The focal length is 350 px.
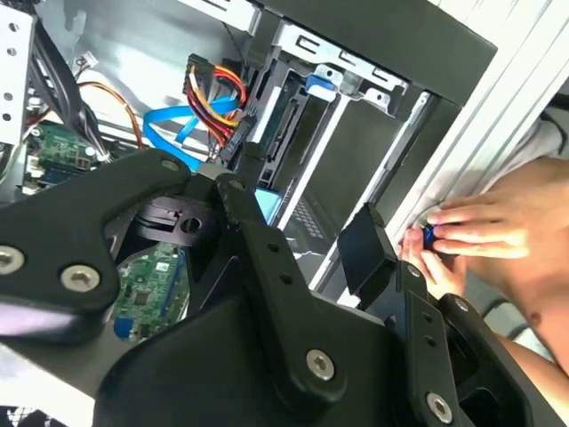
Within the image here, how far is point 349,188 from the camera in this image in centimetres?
27.3

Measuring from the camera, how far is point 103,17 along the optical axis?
0.281m

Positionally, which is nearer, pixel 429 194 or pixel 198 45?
pixel 198 45

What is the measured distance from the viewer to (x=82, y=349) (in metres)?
0.060

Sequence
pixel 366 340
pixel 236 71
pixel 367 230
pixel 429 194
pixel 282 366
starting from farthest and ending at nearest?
pixel 429 194, pixel 236 71, pixel 367 230, pixel 366 340, pixel 282 366

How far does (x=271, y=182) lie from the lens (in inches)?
8.91

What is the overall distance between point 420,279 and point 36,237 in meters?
0.107

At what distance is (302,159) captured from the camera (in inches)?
8.83

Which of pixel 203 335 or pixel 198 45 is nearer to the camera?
pixel 203 335

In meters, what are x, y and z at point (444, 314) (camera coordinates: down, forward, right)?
(0.032, 0.109, 0.050)

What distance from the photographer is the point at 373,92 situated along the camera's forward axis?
0.673ft

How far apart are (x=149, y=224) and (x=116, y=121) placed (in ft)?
0.853

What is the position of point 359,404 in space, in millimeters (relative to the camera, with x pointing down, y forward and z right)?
(36, 66, 15)

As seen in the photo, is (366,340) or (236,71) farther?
(236,71)

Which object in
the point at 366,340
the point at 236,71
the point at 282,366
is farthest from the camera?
the point at 236,71

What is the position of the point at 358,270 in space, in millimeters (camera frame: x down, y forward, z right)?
(22, 129, 28)

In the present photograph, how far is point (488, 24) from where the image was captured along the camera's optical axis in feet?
1.214

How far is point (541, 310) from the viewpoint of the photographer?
0.620m

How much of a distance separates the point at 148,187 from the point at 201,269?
0.032 metres

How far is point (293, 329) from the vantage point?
0.067 metres

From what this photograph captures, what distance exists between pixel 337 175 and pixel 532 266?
561 millimetres

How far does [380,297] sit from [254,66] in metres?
0.122

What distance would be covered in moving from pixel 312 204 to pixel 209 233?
23.2cm
